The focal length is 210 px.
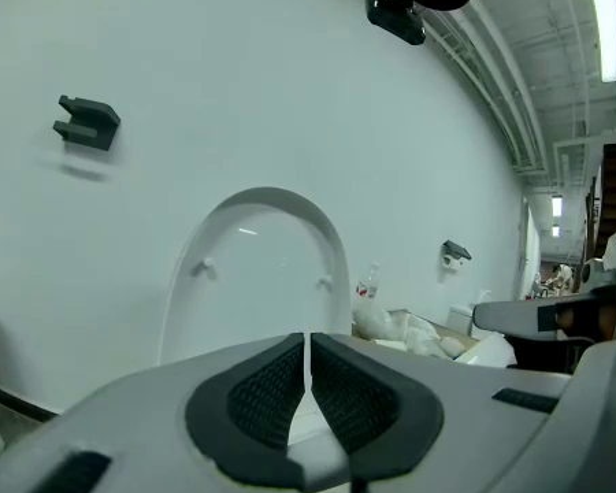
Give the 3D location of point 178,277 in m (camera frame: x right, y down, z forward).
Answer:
(-0.194, 0.049, 0.282)

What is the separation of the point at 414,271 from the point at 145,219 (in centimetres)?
110.2

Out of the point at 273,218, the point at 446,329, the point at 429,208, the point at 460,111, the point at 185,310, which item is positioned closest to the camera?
the point at 185,310

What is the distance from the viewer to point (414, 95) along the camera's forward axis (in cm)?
91.7

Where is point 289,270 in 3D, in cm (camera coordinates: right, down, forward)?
(-3.7, 4.9, 41.8)

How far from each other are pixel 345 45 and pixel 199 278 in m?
1.090

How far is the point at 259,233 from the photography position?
0.388 metres

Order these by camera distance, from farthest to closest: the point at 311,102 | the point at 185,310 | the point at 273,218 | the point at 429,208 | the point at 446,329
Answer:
the point at 429,208, the point at 446,329, the point at 311,102, the point at 273,218, the point at 185,310

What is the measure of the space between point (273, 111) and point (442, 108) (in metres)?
1.201

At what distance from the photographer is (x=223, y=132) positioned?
535 millimetres

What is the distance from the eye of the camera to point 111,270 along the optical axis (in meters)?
0.432

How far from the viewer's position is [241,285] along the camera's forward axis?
36.2 centimetres

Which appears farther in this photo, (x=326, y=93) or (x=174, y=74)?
(x=326, y=93)

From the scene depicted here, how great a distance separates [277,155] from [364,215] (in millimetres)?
404

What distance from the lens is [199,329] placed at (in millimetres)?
313

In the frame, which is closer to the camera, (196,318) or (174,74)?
(196,318)

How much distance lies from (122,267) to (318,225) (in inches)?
20.93

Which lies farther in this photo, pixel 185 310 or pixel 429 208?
pixel 429 208

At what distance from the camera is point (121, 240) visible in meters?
0.440

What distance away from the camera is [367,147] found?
0.781 metres

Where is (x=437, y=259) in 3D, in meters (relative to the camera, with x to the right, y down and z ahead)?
(0.730, 0.081, 1.071)

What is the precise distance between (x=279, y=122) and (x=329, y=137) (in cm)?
19.1

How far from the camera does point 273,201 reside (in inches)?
15.71
